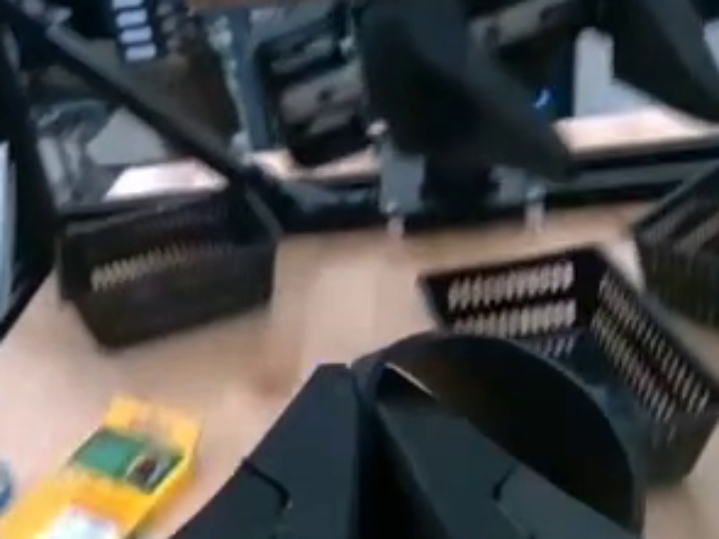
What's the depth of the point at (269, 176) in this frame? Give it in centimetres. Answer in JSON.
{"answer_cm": 63.7}
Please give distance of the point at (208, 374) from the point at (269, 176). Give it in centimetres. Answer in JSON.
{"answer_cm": 19.5}
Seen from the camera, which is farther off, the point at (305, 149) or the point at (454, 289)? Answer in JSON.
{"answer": "point at (454, 289)"}
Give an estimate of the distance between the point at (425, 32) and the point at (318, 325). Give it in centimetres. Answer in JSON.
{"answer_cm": 31.9}
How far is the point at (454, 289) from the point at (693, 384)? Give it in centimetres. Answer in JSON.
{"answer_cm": 14.1}
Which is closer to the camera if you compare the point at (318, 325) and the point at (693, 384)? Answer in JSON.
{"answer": "point at (693, 384)"}
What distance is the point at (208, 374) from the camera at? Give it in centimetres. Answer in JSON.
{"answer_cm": 50.5}
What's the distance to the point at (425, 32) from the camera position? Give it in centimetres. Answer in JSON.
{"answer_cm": 24.3}
